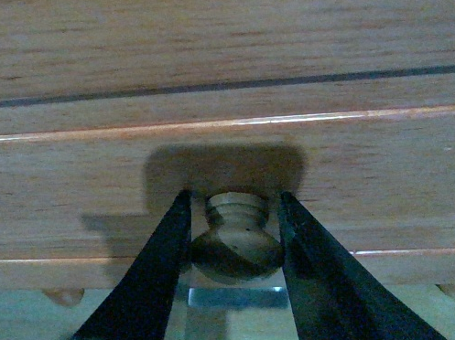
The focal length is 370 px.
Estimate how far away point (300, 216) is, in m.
0.080
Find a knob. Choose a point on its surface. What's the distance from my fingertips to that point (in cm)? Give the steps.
Where the fingertips would meet: pixel (233, 206), depth ≈ 10.2 cm
Knob: pixel (234, 245), depth ≈ 8.7 cm
Forward = object depth - fingertip depth = 8.7 - 10.2 = -1.5 cm
Right of the fingertips ≈ -0.1 cm
Down from the fingertips ≈ 0.6 cm
Straight-line distance = √(forward² + right² + down²) = √((-1.5)² + (-0.1)² + 0.6²) = 1.6 cm
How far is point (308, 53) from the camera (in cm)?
6.6
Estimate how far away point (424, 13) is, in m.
0.060
